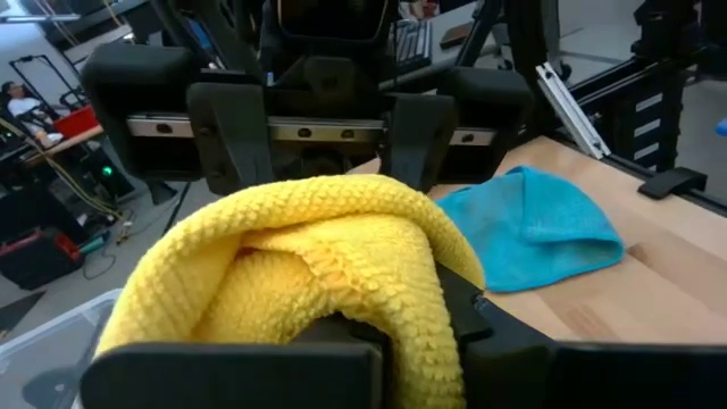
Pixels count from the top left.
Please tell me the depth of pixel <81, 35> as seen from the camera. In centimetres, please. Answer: Approximately 438.3 centimetres.
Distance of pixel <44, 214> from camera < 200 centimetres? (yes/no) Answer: No.
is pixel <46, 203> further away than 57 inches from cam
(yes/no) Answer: Yes.
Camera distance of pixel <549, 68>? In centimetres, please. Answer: Approximately 51.2 centimetres.
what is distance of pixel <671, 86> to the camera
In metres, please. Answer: Approximately 0.566 metres.
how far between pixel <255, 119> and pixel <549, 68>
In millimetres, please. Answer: Approximately 501 millimetres.
